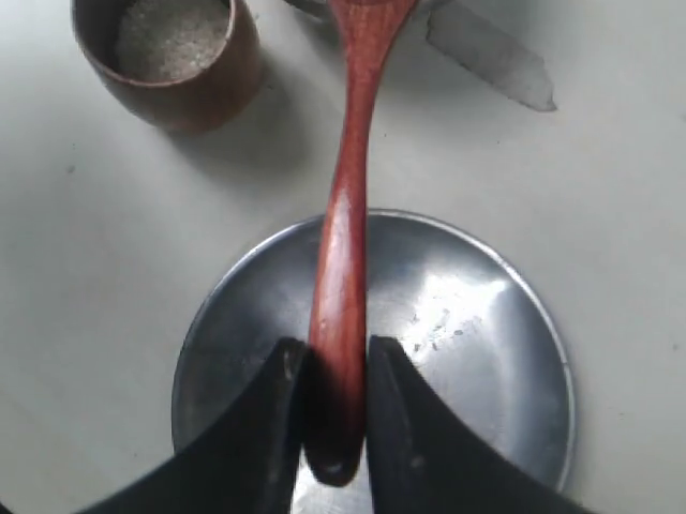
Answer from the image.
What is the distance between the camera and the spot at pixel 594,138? 30.0 centimetres.
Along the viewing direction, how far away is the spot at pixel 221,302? The depth is 27.0 centimetres.
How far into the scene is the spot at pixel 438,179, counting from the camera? 29.3 centimetres from the camera.
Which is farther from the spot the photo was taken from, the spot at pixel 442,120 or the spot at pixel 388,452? the spot at pixel 442,120
